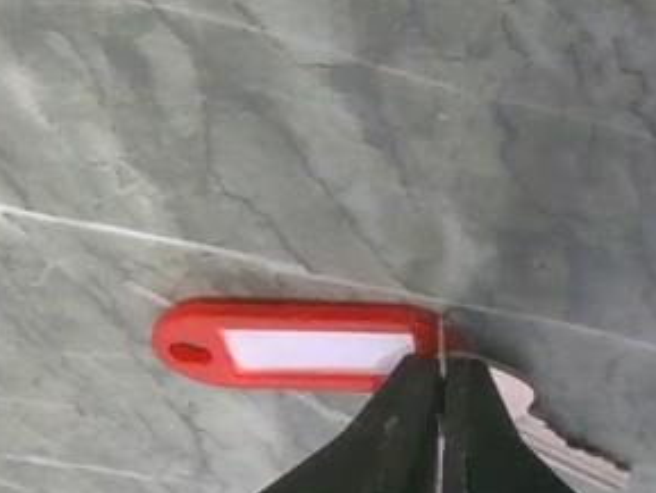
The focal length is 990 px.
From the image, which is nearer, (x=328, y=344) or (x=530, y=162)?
(x=530, y=162)

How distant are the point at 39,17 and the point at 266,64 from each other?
0.086ft

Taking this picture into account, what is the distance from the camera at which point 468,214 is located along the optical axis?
131 millimetres

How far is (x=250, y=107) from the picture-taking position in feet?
0.41

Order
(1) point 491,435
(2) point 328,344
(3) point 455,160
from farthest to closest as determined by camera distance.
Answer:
(2) point 328,344 → (3) point 455,160 → (1) point 491,435

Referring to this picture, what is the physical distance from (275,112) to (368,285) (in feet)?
0.11

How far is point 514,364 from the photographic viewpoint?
0.506ft

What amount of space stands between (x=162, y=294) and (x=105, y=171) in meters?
0.03

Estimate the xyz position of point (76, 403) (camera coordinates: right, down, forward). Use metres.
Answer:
(-0.044, 0.028, 0.186)

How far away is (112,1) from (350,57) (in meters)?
0.03

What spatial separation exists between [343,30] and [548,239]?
41 mm

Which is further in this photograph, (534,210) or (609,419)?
(609,419)

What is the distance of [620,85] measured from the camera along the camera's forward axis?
11.0cm

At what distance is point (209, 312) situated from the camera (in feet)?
0.51

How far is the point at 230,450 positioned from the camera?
0.19m

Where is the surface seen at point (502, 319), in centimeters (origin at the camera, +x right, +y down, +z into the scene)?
(2.6, 1.1, 14.6)

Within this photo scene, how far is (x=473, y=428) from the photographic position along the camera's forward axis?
105 mm

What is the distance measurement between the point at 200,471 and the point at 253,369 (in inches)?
1.82

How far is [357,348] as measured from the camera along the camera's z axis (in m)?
0.15

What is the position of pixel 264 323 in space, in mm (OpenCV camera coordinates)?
(-9, 12, 153)

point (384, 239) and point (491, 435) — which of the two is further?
point (384, 239)

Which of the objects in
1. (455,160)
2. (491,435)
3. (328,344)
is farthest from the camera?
(328,344)

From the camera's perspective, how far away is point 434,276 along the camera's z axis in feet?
0.46
